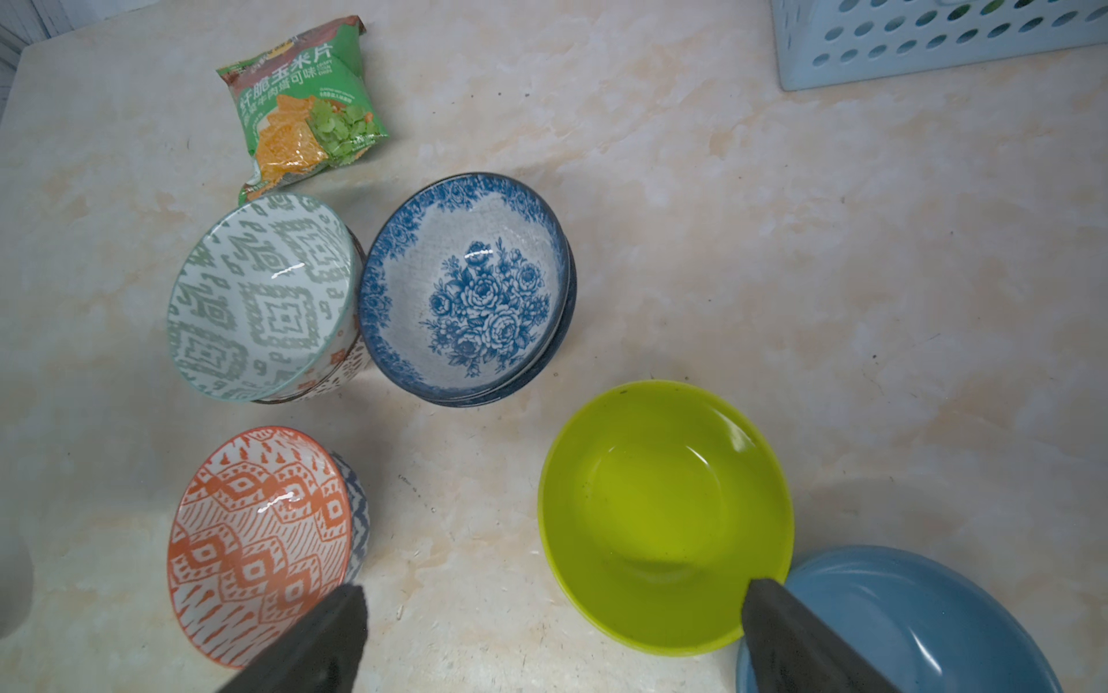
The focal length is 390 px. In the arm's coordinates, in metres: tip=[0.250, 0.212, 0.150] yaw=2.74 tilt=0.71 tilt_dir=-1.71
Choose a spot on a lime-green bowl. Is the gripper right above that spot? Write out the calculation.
Lime-green bowl: pixel (662, 515)
Spot straight below the gripper: (600, 513)
Gap right in the picture: about 0.034 m
Gap up in the picture: about 0.000 m
Picture right, in the arm's axes = (cos(yaw), sin(yaw)) = (cos(2.74), sin(2.74)) = (-0.920, 0.391)
Picture up, in the arm's axes = (-sin(yaw), cos(yaw)) = (-0.391, -0.920)
Move = gap right * picture right + gap up * picture up = 0.034 * (-0.920, 0.391) + 0.000 * (-0.391, -0.920) = (-0.031, 0.013) m
Goal = tip + move = (0.250, 0.212) + (-0.031, 0.013) = (0.219, 0.225) m
Distance to move = sqrt((-0.031)^2 + 0.013^2) = 0.034 m
Lined up (within 0.02 m)? 0.034 >= 0.02, so no
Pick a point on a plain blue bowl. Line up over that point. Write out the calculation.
Plain blue bowl: pixel (910, 619)
Spot straight below the gripper: (600, 513)
Gap right in the picture: about 0.145 m
Gap up in the picture: about -0.039 m
Picture right, in the arm's axes = (cos(yaw), sin(yaw)) = (cos(2.74), sin(2.74)) = (-0.920, 0.391)
Picture up, in the arm's axes = (-sin(yaw), cos(yaw)) = (-0.391, -0.920)
Move = gap right * picture right + gap up * picture up = 0.145 * (-0.920, 0.391) + (-0.039) * (-0.391, -0.920) = (-0.118, 0.093) m
Goal = tip + move = (0.250, 0.212) + (-0.118, 0.093) = (0.132, 0.305) m
Distance to move = sqrt((-0.118)^2 + 0.093^2) = 0.150 m
Lined up before moving (within 0.02 m)? 0.150 >= 0.02, so no
